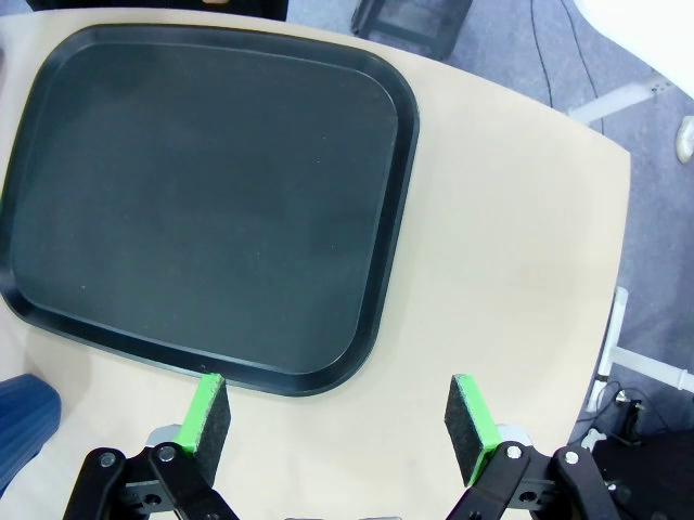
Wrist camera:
Seen from the camera, the surface at (390, 295) lies at a depth of 300 millimeters.
The surface at (408, 135) lies at roughly 283 millimeters from the camera.
Of the surface at (337, 346) and the surface at (643, 106), the more distant from the viewpoint is the surface at (643, 106).
The z-distance from the camera to the surface at (187, 478) is 81 millimeters.
